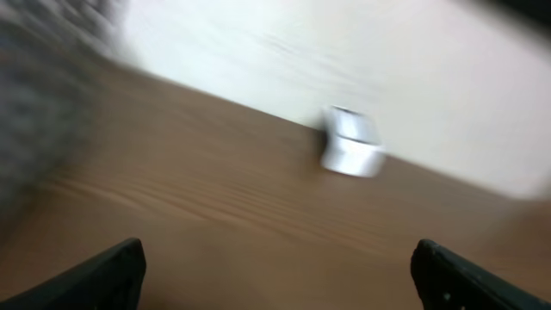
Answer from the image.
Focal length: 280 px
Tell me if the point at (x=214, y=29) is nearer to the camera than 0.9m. yes
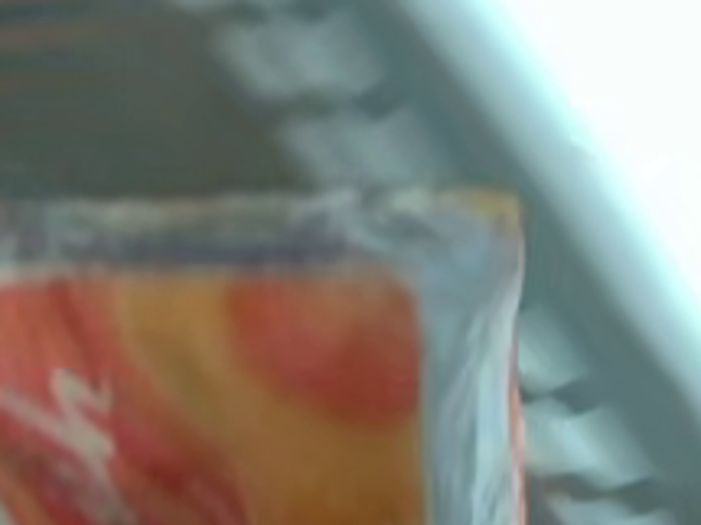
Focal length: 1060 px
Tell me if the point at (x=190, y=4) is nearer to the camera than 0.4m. yes
